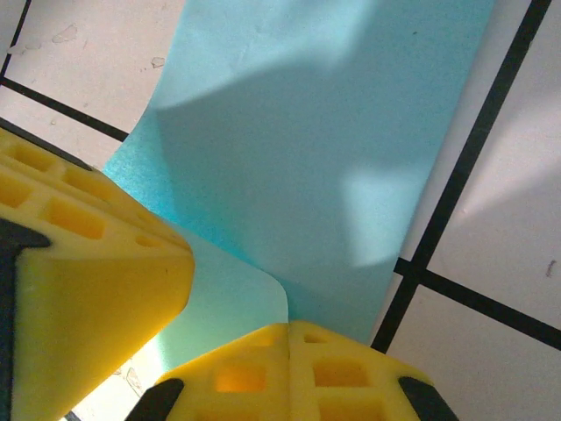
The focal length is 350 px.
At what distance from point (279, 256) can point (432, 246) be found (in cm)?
4.1

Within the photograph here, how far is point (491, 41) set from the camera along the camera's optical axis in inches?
3.30

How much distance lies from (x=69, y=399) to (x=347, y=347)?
0.175 ft

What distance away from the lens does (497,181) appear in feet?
0.264

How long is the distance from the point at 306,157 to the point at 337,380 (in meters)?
0.058

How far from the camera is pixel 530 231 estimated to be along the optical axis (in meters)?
0.077

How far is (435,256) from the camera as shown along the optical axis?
0.276 ft

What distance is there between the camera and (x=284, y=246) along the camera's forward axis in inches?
3.91

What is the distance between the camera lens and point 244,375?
72 mm

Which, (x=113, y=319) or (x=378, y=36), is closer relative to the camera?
(x=113, y=319)

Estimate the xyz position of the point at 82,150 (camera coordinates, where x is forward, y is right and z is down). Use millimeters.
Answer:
(136, -78, -25)

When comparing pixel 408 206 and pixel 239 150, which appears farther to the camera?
pixel 239 150

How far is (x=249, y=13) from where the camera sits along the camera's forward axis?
11.2 cm

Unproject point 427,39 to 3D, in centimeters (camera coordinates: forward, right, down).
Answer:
(9.0, 3.8, -4.6)

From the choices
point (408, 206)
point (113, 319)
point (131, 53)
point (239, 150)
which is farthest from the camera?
point (131, 53)

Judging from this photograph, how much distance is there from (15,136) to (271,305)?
0.075m

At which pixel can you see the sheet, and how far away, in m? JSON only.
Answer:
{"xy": [307, 132], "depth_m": 0.100}

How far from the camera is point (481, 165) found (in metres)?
0.082
